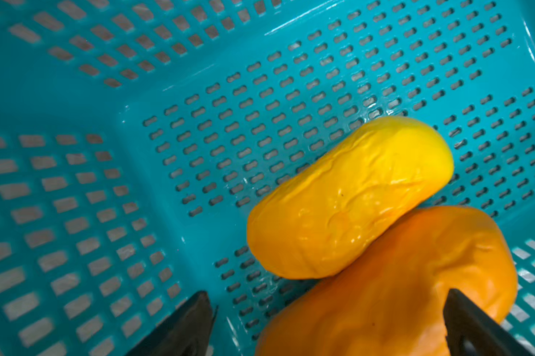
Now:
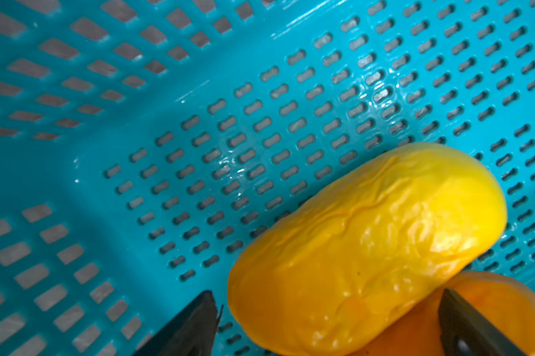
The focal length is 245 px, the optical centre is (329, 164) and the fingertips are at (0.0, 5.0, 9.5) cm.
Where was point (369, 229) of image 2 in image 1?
[348, 164]
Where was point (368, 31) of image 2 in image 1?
[347, 30]
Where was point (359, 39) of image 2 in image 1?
[341, 35]
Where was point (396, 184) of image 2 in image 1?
[365, 135]
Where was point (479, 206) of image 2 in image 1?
[427, 148]
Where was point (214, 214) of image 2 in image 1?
[229, 173]
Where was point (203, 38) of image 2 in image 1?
[214, 30]
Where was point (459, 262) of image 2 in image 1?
[414, 188]
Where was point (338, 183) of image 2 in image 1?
[327, 152]
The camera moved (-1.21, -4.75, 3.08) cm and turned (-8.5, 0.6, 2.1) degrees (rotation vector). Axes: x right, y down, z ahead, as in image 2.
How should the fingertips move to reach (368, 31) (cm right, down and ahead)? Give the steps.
In image 1: (347, 30)
Lens distortion: small
Without the rotation = (347, 30) rotated by (8.5, -0.6, -2.1) degrees = (340, -22)
Shift in y = -22 − 31 = -53 px
Pixels from centre = -22 − 164 = -186 px
Depth = (focal length × move down − pixels from centre × move ahead) / shift = (245 × (-4.75) − (-186) × 3.08) / (-53) = (-1163.75 − (-572.88)) / (-53) = -590.87 / (-53) = 11.1 cm
Right of the camera ≈ 1.8 cm
Down from the camera ≈ -5.7 cm
From the fingertips = (right, down, depth) − fingertips = (1.8, -5.7, 11.1) − (0.0, 5.0, 9.5) = (1.8, -10.7, 1.6) cm
If I closed now, would that point be between the fingertips? no
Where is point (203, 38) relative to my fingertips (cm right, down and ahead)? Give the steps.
In image 1: (214, 30)
Lens distortion: small, but non-square pixels can throw off triangulation
Depth ≈ 10.3 cm
Right of the camera ≈ -5.3 cm
Down from the camera ≈ -5.0 cm
From the fingertips = (right, down, depth) − fingertips = (-5.3, -5.0, 10.3) − (0.0, 5.0, 9.5) = (-5.3, -10.0, 0.8) cm
If I closed now, would that point be between the fingertips? no
